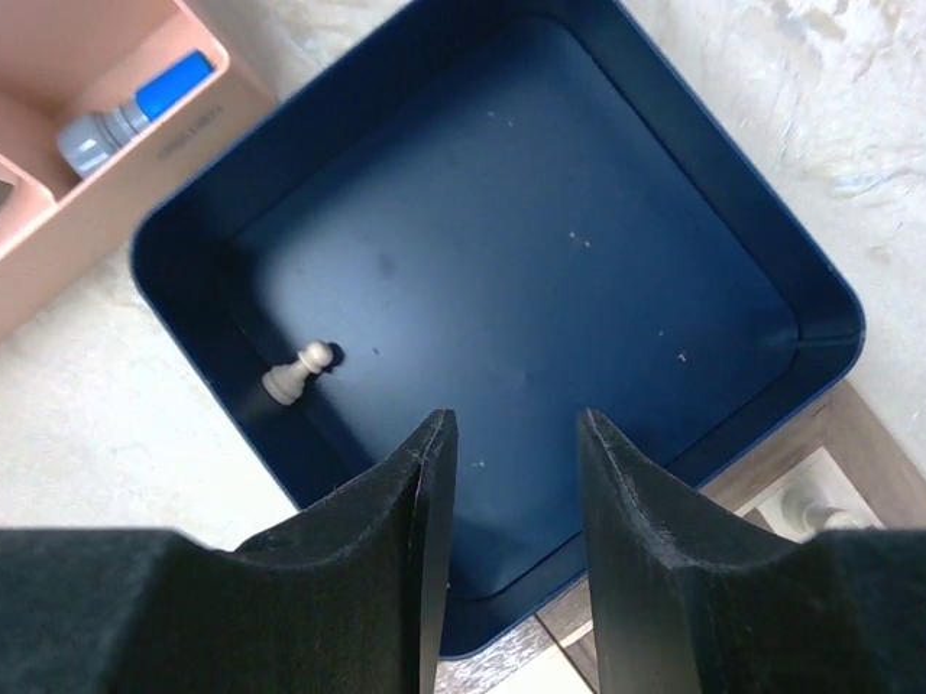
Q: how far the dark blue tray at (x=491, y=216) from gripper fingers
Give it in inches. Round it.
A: The dark blue tray at (x=491, y=216) is 5 inches away.
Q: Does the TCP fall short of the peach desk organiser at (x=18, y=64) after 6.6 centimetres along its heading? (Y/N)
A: Y
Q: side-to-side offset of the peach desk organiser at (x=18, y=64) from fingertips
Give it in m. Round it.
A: 0.19 metres left, more or less.
